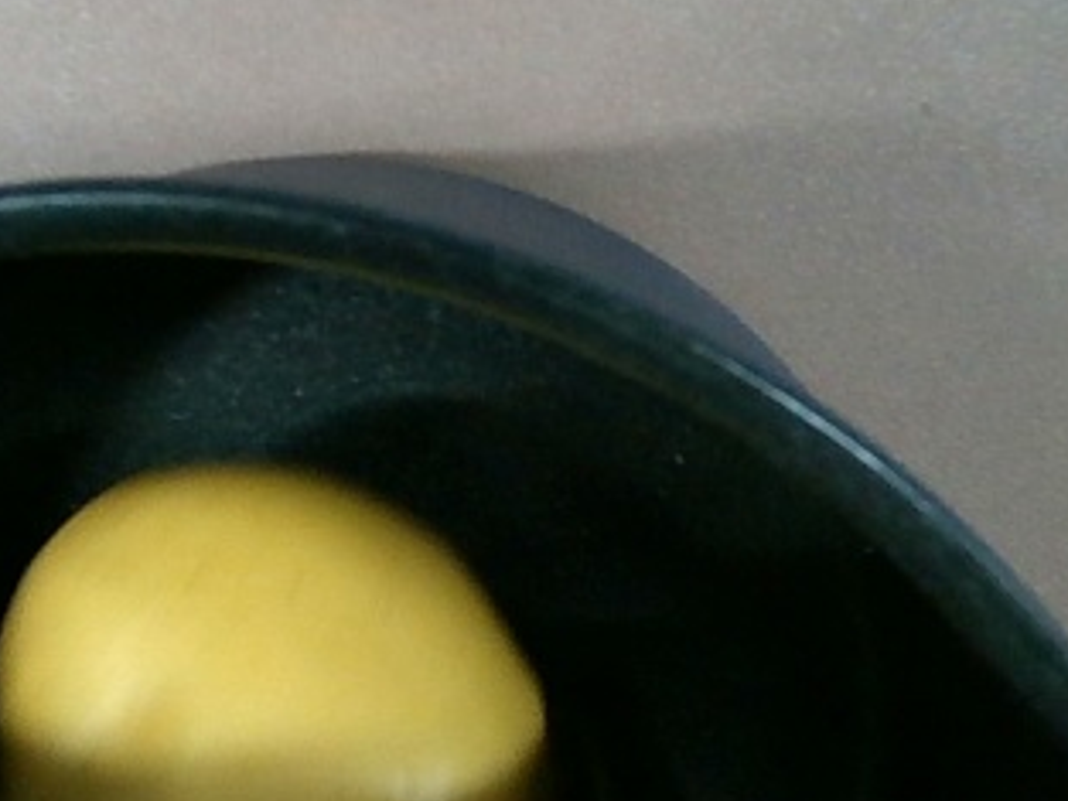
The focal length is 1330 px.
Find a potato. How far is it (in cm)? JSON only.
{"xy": [267, 775], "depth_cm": 12.3}
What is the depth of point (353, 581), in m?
0.133
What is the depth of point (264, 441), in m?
0.170
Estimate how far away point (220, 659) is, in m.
0.127
